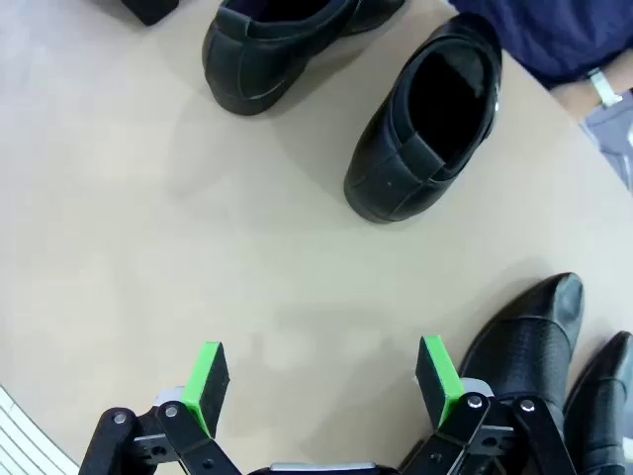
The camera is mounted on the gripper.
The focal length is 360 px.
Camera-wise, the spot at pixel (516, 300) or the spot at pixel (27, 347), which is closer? the spot at pixel (27, 347)
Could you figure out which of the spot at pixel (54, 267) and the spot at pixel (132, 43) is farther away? the spot at pixel (132, 43)
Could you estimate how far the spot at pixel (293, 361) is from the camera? approximately 25.3 centimeters
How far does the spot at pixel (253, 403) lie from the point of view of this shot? approximately 24.4 centimeters
